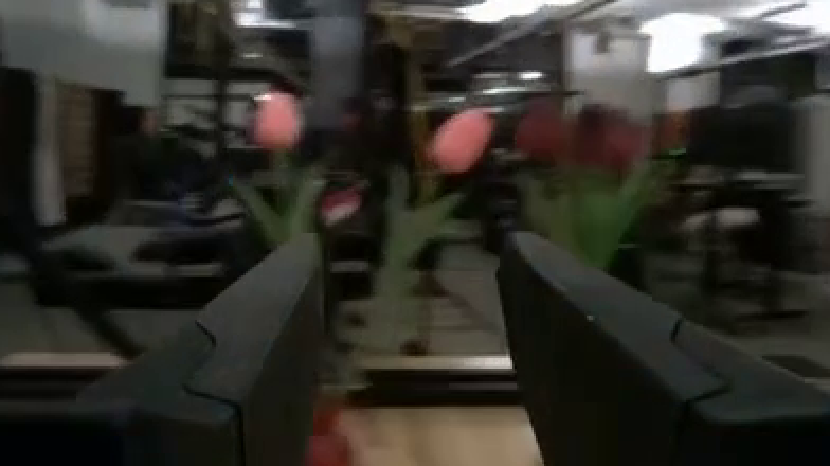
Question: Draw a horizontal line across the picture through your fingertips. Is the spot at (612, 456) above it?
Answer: No.

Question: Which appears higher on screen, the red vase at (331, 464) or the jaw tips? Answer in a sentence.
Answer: In the image, the jaw tips appear higher than the red vase at (331, 464).

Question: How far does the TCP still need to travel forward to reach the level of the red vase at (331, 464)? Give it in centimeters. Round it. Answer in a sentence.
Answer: Projected onto the approach axis, the distance from the fingertips to the red vase at (331, 464) comes to 28 cm.

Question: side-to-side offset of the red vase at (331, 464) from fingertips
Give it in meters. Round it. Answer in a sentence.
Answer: In the left-right direction, the red vase at (331, 464) is displaced from the claw by 0.03 m left.

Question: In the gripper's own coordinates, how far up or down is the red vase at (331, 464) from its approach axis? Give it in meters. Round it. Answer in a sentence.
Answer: The up/down offset of the red vase at (331, 464) from the tool axis, in the gripper's frame, is 0.33 m down.

